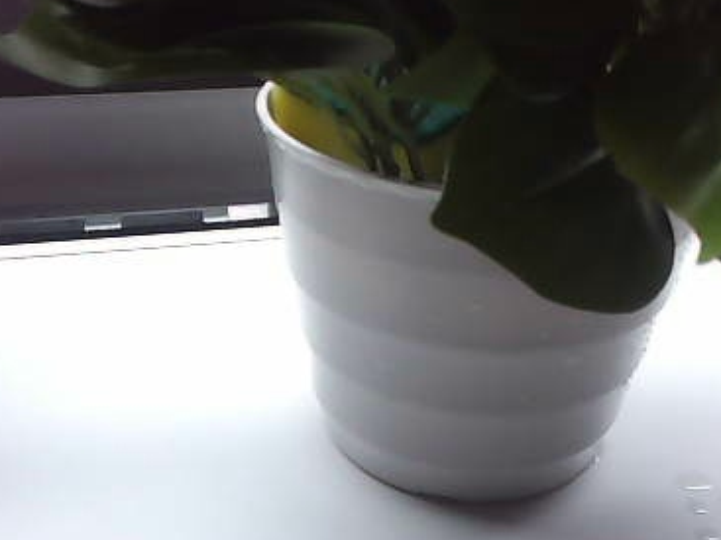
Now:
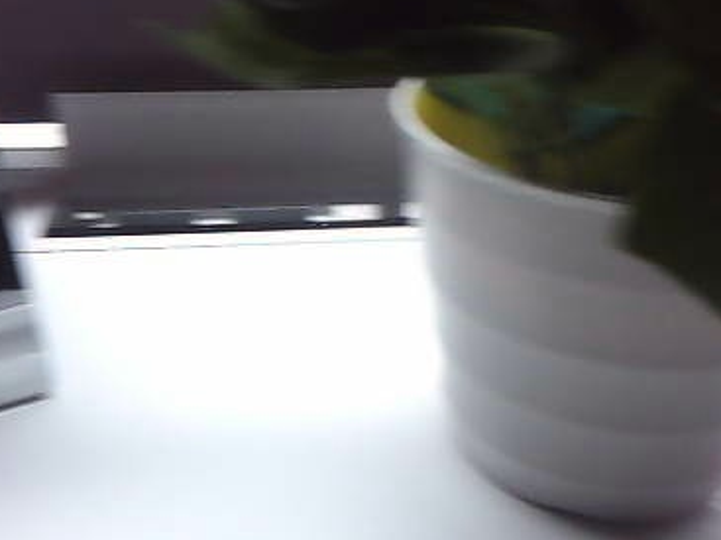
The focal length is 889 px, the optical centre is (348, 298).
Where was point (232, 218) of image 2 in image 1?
[117, 223]
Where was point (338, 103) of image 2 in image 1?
[213, 105]
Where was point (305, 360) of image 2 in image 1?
[182, 363]
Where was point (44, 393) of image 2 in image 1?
out of view
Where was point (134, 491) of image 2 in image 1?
[3, 506]
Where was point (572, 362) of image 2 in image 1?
[431, 349]
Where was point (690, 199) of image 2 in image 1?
[509, 185]
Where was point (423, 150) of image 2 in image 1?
[278, 148]
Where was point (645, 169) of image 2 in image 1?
[464, 158]
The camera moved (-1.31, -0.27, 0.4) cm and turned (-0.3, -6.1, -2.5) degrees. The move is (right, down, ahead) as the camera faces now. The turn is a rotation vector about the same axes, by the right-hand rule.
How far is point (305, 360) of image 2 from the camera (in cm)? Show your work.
In image 1: (182, 363)
Lens distortion: small
Without the rotation = (182, 363) rotated by (0.3, 6.1, 2.5) degrees = (276, 352)
Parallax in x = 276 - 305 = -29 px
Pixels from centre = 276 - 348 = -72 px
Depth = (focal length * move right - pixels from centre * move ahead) / parallax = (889 * (-1.31) - (-72) * 0.4) / (-29) = (-1164.59 - (-28.8)) / (-29) = -1135.79 / (-29) = 39.2 cm
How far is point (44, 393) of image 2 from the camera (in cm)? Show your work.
In image 1: out of view, so can't triangulate
Depth by eye ~ 36.3 cm
